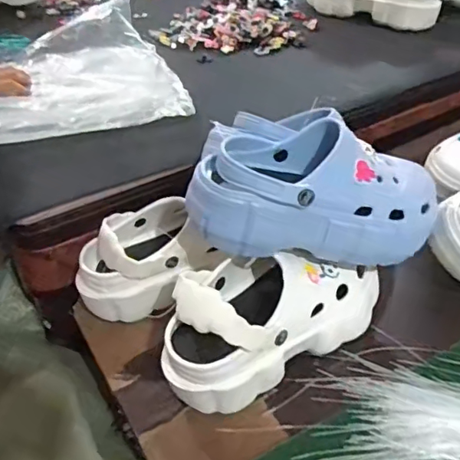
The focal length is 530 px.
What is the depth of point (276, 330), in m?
0.483
